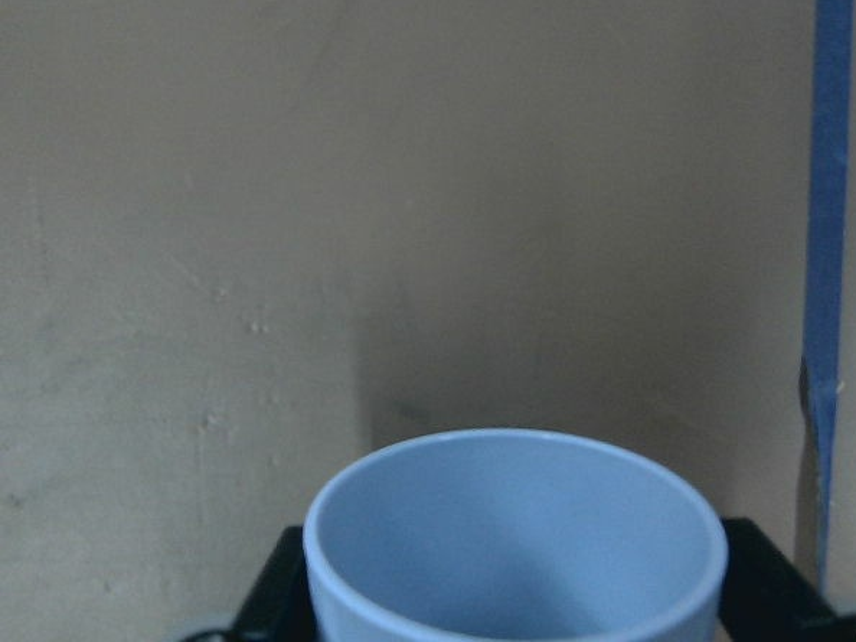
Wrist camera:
sideways alignment to the cup at <492, 533>: left: 0.5 centimeters
depth of the cup at <492, 533>: 15.7 centimeters
